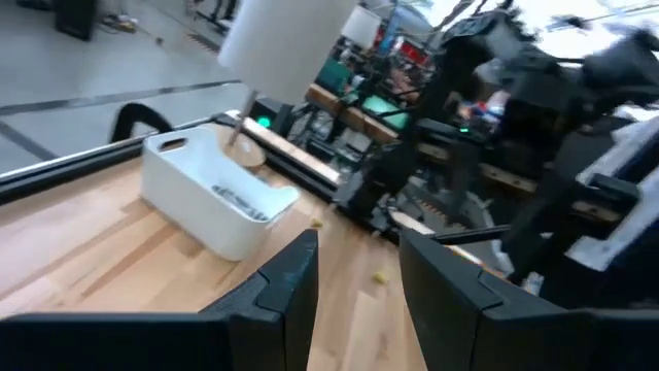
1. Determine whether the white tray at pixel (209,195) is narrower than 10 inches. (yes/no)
Yes.
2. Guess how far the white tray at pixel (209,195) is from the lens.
Approximately 16.1 inches.
